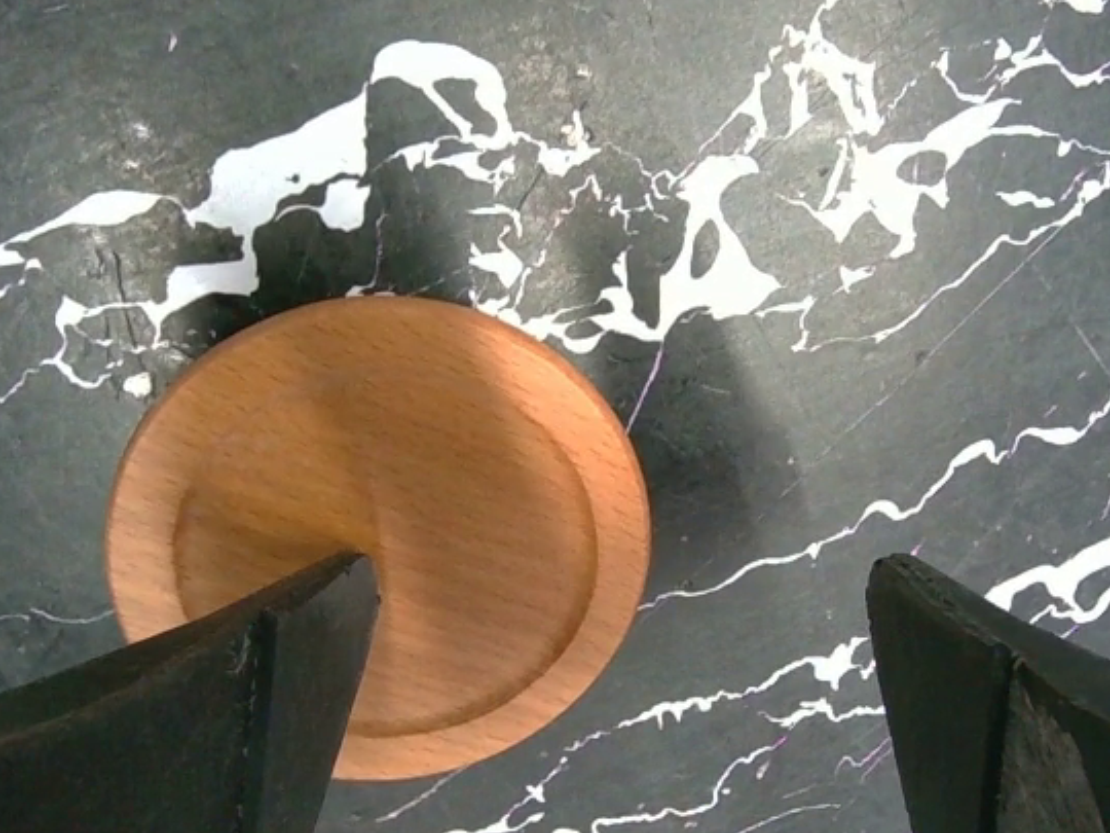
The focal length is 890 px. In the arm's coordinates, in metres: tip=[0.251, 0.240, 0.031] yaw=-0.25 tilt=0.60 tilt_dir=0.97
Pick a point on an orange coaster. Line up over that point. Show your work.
Orange coaster: pixel (385, 430)
Where the gripper would land: (601, 544)
Gap right in the picture: about -0.036 m
Gap up in the picture: about 0.023 m
Picture right, in the arm's axes = (cos(yaw), sin(yaw)) = (cos(-0.25), sin(-0.25)) = (0.969, -0.247)
Picture up, in the arm's axes = (-sin(yaw), cos(yaw)) = (0.247, 0.969)
Move = gap right * picture right + gap up * picture up = -0.036 * (0.969, -0.247) + 0.023 * (0.247, 0.969) = (-0.029, 0.031) m
Goal = tip + move = (0.251, 0.240) + (-0.029, 0.031) = (0.222, 0.271) m
Distance to move = sqrt((-0.029)^2 + 0.031^2) = 0.042 m
Lined up before moving (within 0.02 m)? 0.042 >= 0.02, so no
